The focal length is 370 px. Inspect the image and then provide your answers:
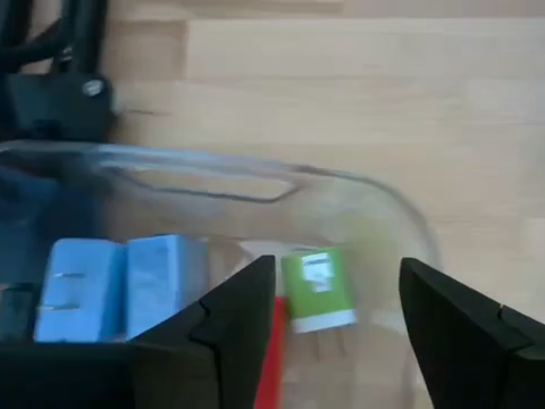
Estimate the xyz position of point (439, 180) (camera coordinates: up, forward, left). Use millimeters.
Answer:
(15, 220, -104)

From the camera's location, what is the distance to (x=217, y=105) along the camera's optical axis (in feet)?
0.806

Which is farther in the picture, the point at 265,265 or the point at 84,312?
the point at 84,312

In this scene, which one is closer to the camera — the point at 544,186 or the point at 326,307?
the point at 326,307

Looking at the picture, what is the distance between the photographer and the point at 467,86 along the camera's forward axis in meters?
0.232

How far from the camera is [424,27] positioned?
24.4 cm

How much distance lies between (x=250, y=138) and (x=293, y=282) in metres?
0.103

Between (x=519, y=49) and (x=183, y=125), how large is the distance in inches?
9.07

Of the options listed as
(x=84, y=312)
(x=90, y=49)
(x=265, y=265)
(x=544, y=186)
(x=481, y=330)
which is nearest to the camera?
(x=481, y=330)

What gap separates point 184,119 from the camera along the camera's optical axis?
24.6 centimetres

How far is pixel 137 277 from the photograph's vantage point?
168 mm

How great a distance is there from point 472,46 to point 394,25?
0.055m

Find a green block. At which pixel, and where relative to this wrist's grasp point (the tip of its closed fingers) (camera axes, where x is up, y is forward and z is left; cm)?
[316,289], offset (-2.1, 6.9, -0.2)

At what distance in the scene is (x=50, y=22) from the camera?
271mm

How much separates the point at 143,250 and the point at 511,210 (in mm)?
208

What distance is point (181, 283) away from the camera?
0.566 feet

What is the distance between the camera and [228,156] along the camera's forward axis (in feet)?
0.777

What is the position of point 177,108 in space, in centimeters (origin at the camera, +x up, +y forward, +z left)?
(6.3, 24.8, 6.2)
